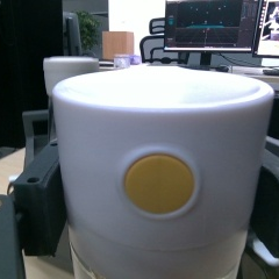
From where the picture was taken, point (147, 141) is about 54 millimetres away.
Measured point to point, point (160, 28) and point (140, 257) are 2724 millimetres apart.
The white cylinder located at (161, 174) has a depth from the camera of 56 millimetres.
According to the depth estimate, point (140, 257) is 64 millimetres from the camera.
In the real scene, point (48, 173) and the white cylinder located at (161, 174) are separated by 38 millimetres, point to point.
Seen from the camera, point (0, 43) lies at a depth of 1512 millimetres.
